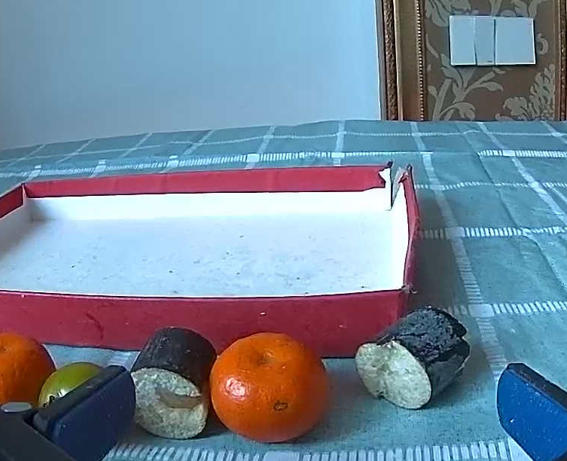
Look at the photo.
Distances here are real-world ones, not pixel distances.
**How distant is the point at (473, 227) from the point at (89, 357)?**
Approx. 27.0 centimetres.

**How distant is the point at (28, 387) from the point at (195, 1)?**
Approx. 83.8 centimetres.

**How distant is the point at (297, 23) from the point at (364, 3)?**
Approx. 12.5 centimetres.

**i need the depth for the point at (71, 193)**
Approx. 45.6 centimetres.

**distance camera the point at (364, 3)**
Approx. 94.0 centimetres.

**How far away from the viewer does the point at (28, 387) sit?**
Approx. 21.3 centimetres.

